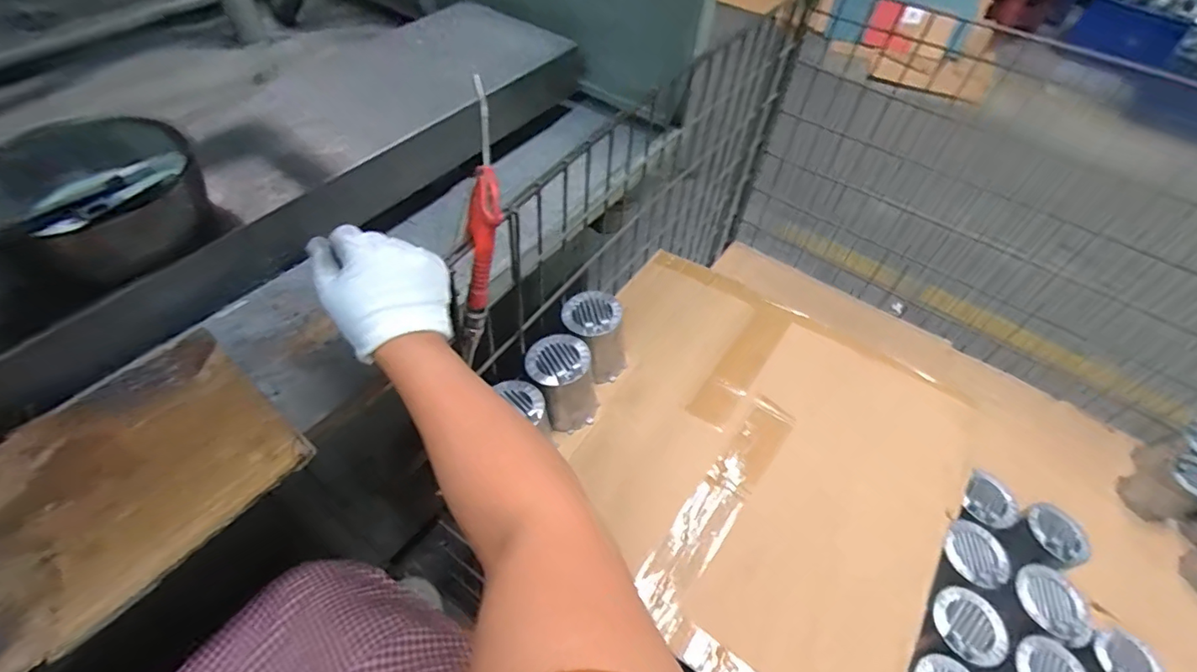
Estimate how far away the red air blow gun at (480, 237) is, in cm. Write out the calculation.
Opposite edges: (482, 80), (467, 363)
Actual size ~ 26.6 cm
Apparent size = sqrt((482 - 467)**2 + (363 - 80)**2) = 283 px
Focal length ~ 540 px
Distance = focal length * actual size / apparent size = 540 * 26.6 / 283 = 50.8 cm
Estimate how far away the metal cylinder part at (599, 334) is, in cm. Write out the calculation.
Opposite edges: (575, 294), (620, 375)
Actual size ~ 14.0 cm
Apparent size = sqrt((620 - 575)**2 + (375 - 294)**2) = 93 px
Distance = focal length * actual size / apparent size = 540 * 14.0 / 93 = 81.3 cm
